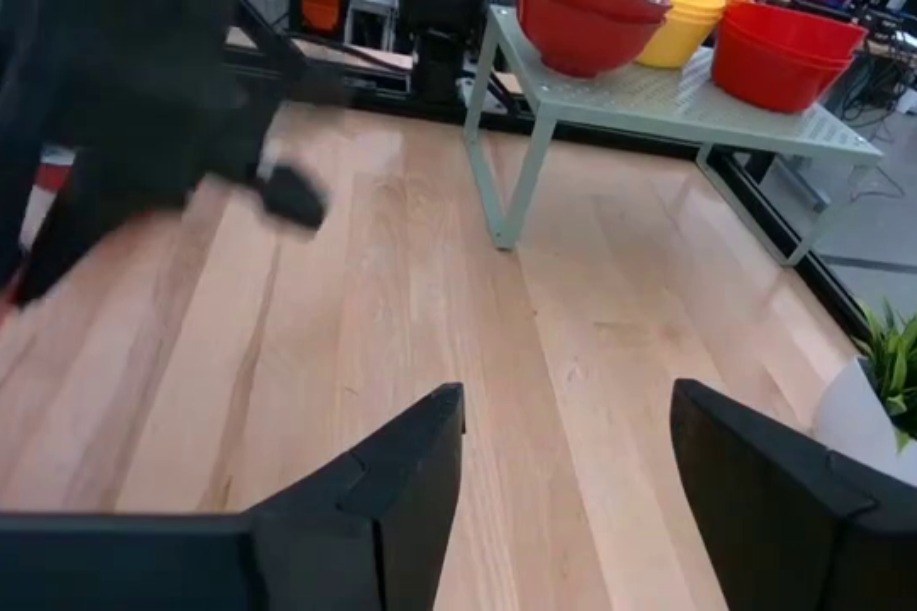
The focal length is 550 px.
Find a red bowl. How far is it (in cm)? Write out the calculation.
Location: (585, 41)
Edges: (523, 29), (638, 53)
Size in the image = sqrt((638 - 523)**2 + (53 - 29)**2) = 117 px
Real size ~ 8.7 cm
Distance from the camera = focal length * real size / size in the image = 550 * 8.7 / 117 = 40.9 cm
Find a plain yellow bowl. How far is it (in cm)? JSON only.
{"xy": [675, 41], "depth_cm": 47.7}
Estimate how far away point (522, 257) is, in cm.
46.8
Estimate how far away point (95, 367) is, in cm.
30.1
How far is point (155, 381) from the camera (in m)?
0.303
